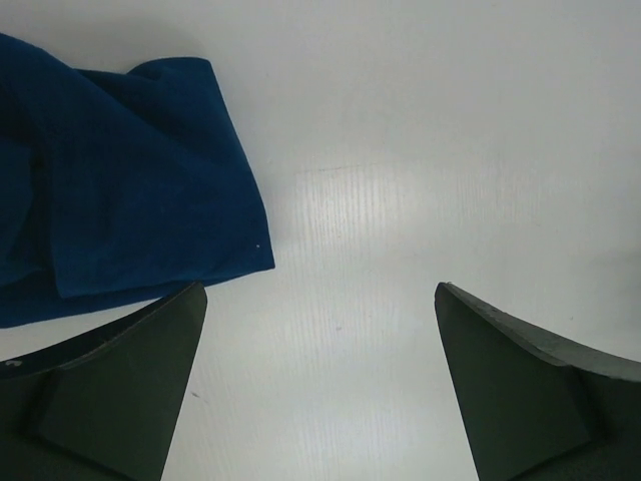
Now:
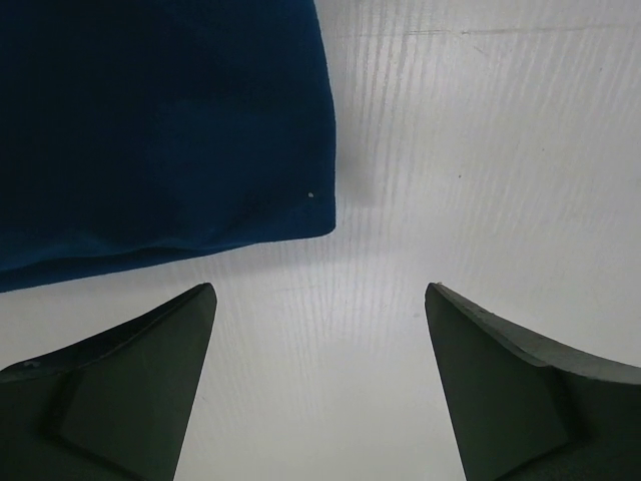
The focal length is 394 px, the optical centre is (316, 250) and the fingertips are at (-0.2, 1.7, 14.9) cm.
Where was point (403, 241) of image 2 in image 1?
[317, 275]
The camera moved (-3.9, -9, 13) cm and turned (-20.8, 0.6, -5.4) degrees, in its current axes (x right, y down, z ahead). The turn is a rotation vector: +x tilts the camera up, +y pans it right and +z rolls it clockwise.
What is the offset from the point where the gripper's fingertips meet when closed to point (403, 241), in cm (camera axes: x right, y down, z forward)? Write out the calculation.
Same point in image 1: (317, 275)
Lens distortion: small
With the camera's turn undone = (317, 275) rotated by (20.8, -0.6, 5.4) degrees = (317, 128)
Parallax in y = 128 - 241 = -113 px
Pixels from centre = 128 - 250 = -122 px
Depth = (focal length · move down - pixels from centre · move ahead) / parallax = (394 · (-9) - (-122) · 13) / (-113) = (-3546 - (-1586)) / (-113) = -1960 / (-113) = 17.3 cm
Right of the camera = (x - centre x) · depth / focal length = (403 - 316) · 17.3 / 394 = 3.8 cm
Down from the camera = (y - centre y) · depth / focal length = (241 - 250) · 17.3 / 394 = -0.4 cm
Offset = (right, down, depth) - fingertips = (3.8, -0.4, 17.3) - (-0.2, 1.7, 14.9) = (4.0, -2.1, 2.4) cm
Between the fingers? no
